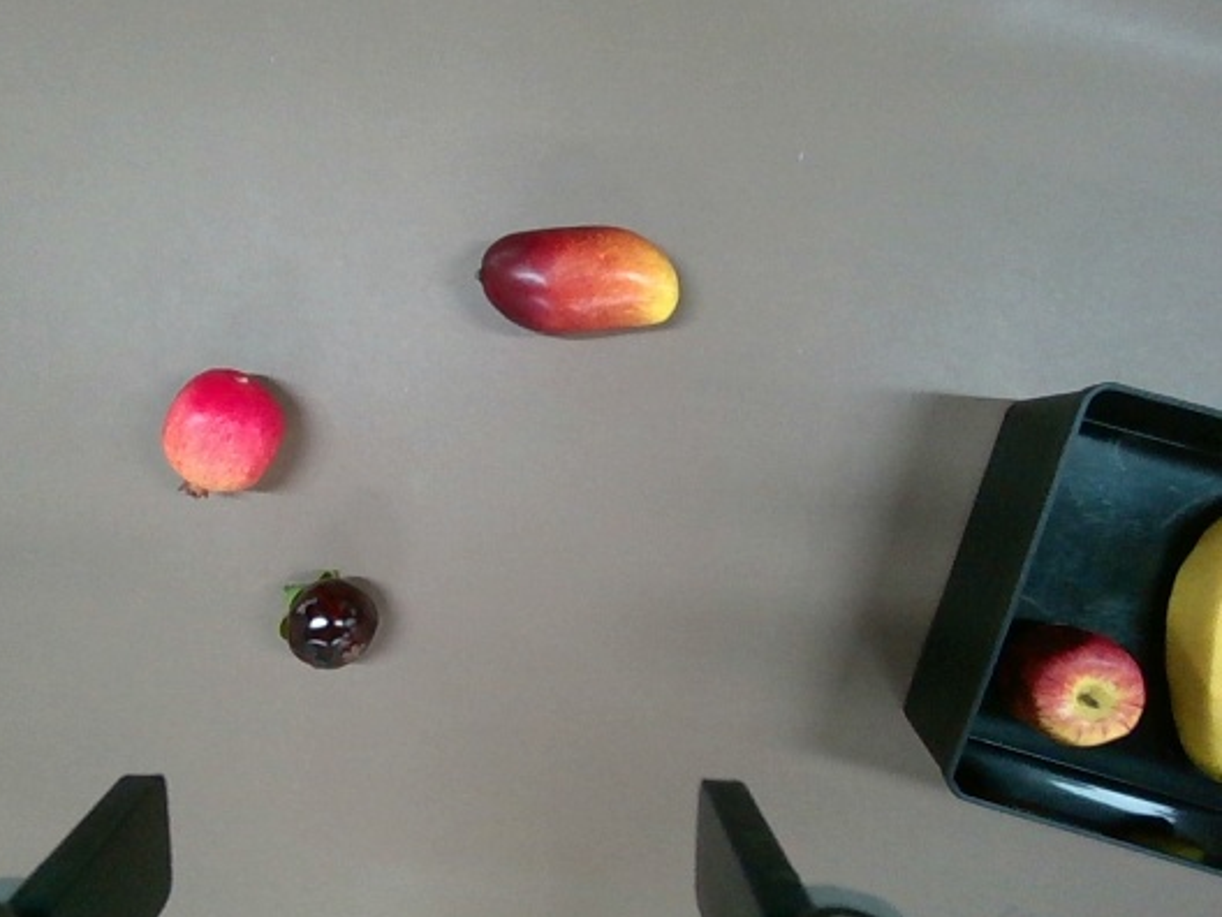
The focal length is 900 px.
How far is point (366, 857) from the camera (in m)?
0.65
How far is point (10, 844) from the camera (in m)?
0.68
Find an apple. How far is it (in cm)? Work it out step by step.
Pixel: (1086, 686)
Endpoints: (1057, 740), (1089, 632)
Apparent size = sqrt((1089 - 1057)^2 + (740 - 632)^2) = 113 px
Physical size: about 6.7 cm
Distance = focal length * physical size / apparent size = 900 * 6.7 / 113 = 53.4 cm
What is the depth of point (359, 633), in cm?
59.3
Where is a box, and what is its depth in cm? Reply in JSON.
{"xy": [968, 617], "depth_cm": 54.1}
